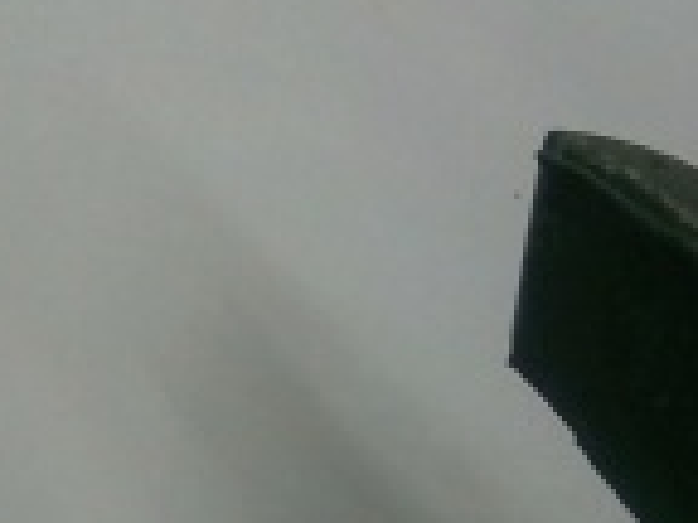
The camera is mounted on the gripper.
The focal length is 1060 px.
**Question:** Please verify whether the lens is less than 140 millimetres from point (x=598, y=312).
1: Yes 2: No
**Answer:** 1: Yes

**Question:** Tell me how far it is between point (x=50, y=322) and point (x=152, y=60).
1: 117 millimetres 2: 26 millimetres 3: 55 millimetres
**Answer:** 3: 55 millimetres

**Question:** Report the depth value at point (x=50, y=322).
1: 293 millimetres 2: 527 millimetres 3: 163 millimetres 4: 947 millimetres
**Answer:** 3: 163 millimetres

**Question:** Which one is more distant from the lens: point (x=588, y=346) or point (x=690, y=89)?
1: point (x=690, y=89) 2: point (x=588, y=346)
**Answer:** 1: point (x=690, y=89)

**Question:** Which of the two, point (x=84, y=307) or point (x=152, y=60), is further from the camera?
1: point (x=84, y=307) 2: point (x=152, y=60)
**Answer:** 2: point (x=152, y=60)

**Question:** Kindly provide the distance between point (x=84, y=307) and point (x=588, y=346).
1: 428 millimetres 2: 90 millimetres 3: 196 millimetres 4: 41 millimetres
**Answer:** 2: 90 millimetres

**Question:** Distance of point (x=283, y=50) from the lens?
1: 190 millimetres 2: 136 millimetres
**Answer:** 1: 190 millimetres

